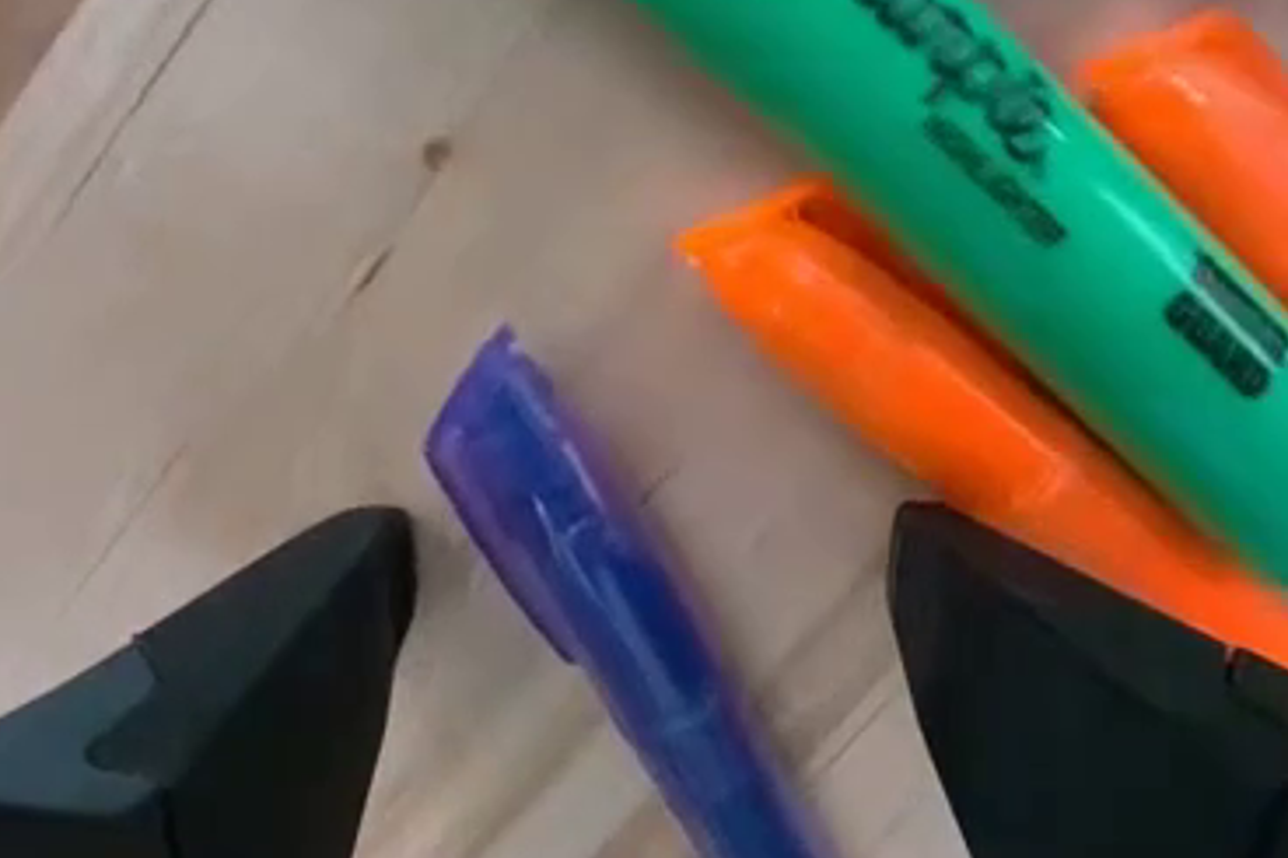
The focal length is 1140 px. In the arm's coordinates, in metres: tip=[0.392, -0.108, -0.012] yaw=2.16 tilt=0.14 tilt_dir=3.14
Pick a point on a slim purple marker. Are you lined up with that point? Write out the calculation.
Slim purple marker: pixel (624, 653)
Going straight down, the gripper lands at: (667, 563)
Offset right in the picture: about -0.007 m
Offset up in the picture: about 0.001 m
Picture right, in the arm's axes = (cos(yaw), sin(yaw)) = (cos(2.16), sin(2.16)) = (-0.556, 0.831)
Picture up, in the arm's axes = (-sin(yaw), cos(yaw)) = (-0.831, -0.556)
Move = offset right * picture right + offset up * picture up = -0.007 * (-0.556, 0.831) + 0.001 * (-0.831, -0.556) = (0.003, -0.006) m
Goal = tip + move = (0.392, -0.108) + (0.003, -0.006) = (0.395, -0.114) m
Distance to move = sqrt(0.003^2 + (-0.006)^2) = 0.007 m
Lined up (within 0.02 m)? 0.007 < 0.02, so yes
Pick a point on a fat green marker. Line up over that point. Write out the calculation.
Fat green marker: pixel (971, 110)
Going straight down, the gripper lands at: (667, 563)
Offset right in the picture: about 0.015 m
Offset up in the picture: about 0.043 m
Picture right, in the arm's axes = (cos(yaw), sin(yaw)) = (cos(2.16), sin(2.16)) = (-0.556, 0.831)
Picture up, in the arm's axes = (-sin(yaw), cos(yaw)) = (-0.831, -0.556)
Move = offset right * picture right + offset up * picture up = 0.015 * (-0.556, 0.831) + 0.043 * (-0.831, -0.556) = (-0.044, -0.011) m
Goal = tip + move = (0.392, -0.108) + (-0.044, -0.011) = (0.348, -0.119) m
Distance to move = sqrt((-0.044)^2 + (-0.011)^2) = 0.045 m
Lined up before moving (within 0.02 m)? 0.045 >= 0.02, so no
